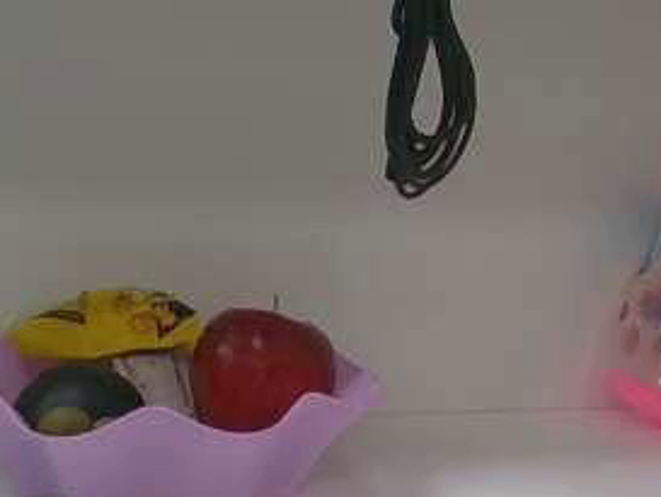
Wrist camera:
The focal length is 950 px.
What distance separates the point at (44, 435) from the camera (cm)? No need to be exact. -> The camera is 42 cm from the point at (44, 435).
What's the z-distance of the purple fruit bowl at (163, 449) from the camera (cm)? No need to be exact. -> Somewhere near 39 cm.
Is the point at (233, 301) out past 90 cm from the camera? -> No.
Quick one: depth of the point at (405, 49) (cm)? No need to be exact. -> Looks like 36 cm.
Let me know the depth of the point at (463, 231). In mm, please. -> About 629 mm.
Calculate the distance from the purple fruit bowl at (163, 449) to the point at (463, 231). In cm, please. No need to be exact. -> Roughly 30 cm in a straight line.
